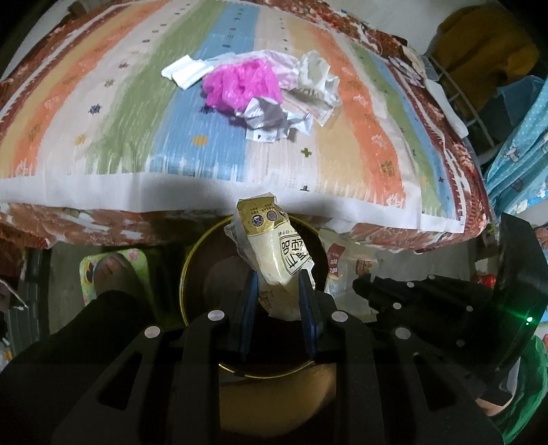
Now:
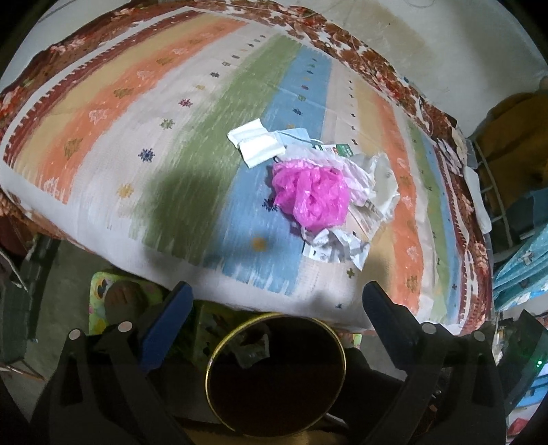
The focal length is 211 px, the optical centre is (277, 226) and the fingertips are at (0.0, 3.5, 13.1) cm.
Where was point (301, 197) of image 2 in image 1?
[228, 87]
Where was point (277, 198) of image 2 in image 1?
[209, 97]
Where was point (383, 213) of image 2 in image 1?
[323, 91]
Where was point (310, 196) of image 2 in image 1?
[239, 87]
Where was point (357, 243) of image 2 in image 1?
[298, 116]
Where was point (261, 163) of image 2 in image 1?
[194, 84]
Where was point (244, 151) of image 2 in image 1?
[177, 79]
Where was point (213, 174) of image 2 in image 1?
[151, 102]
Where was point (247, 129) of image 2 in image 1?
[178, 64]
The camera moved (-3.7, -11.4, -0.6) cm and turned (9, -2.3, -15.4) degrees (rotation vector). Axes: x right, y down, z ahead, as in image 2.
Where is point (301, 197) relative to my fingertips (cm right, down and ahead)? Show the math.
Same point in image 1: (228, 87)
Lens distortion: too large to triangulate
Depth ≈ 24.6 cm
Right of the camera = (x - centre x) × depth / focal length = (301 - 277) × 24.6 / 211 = 2.8 cm
Down from the camera = (y - centre y) × depth / focal length = (197 - 226) × 24.6 / 211 = -3.4 cm
Offset = (right, down, depth) - fingertips = (2.8, -3.4, 24.6) - (0.0, 3.5, 13.1) = (2.8, -6.9, 11.5) cm
Is that point where the fingertips would close? no
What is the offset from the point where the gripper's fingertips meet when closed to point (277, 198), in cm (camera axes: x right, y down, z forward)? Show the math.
Same point in image 1: (209, 97)
Lens distortion: too large to triangulate
Depth ≈ 26.6 cm
Right of the camera = (x - centre x) × depth / focal length = (277 - 277) × 26.6 / 211 = 0.0 cm
Down from the camera = (y - centre y) × depth / focal length = (198 - 226) × 26.6 / 211 = -3.5 cm
Offset = (right, down, depth) - fingertips = (0.0, -3.5, 26.6) - (0.0, 3.5, 13.1) = (0.0, -7.0, 13.5) cm
Is that point where the fingertips would close? no
